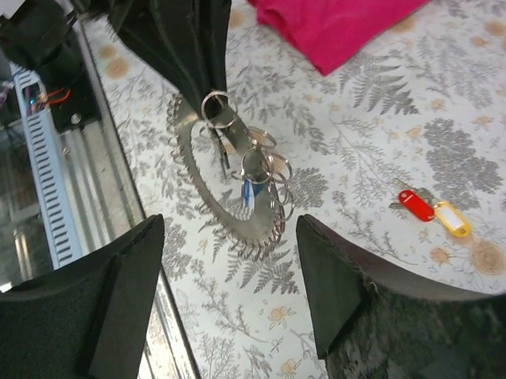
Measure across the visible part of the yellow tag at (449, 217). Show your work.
Physical size: about 4.9 cm
Opposite edges: (436, 204), (466, 234)
Size in the image = sqrt((466 - 436)^2 + (234 - 204)^2) = 42 px
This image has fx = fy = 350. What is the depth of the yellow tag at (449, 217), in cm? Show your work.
Distance from the camera = focal length * physical size / size in the image = 350 * 4.9 / 42 = 40.8 cm
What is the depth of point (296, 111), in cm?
49.6
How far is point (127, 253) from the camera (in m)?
0.098
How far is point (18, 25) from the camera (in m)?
0.403
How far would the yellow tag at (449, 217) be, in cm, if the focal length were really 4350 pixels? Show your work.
Distance from the camera = focal length * physical size / size in the image = 4350 * 4.9 / 42 = 507.5 cm
